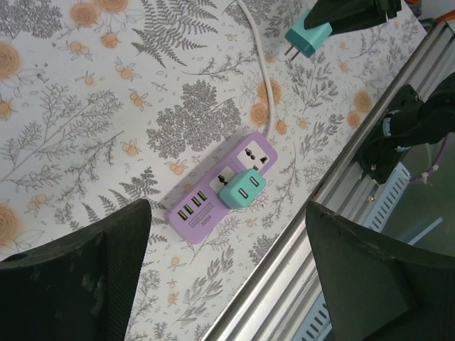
Operator: Starting from the floral table cover near (85, 106), which way in the image do you go to reach the purple power strip near (206, 206): up or down?
Robot: down
Operator: To bring the floral table cover near (85, 106) to the purple power strip near (206, 206), should the robot move it toward the left or the right side of the image?
Robot: right
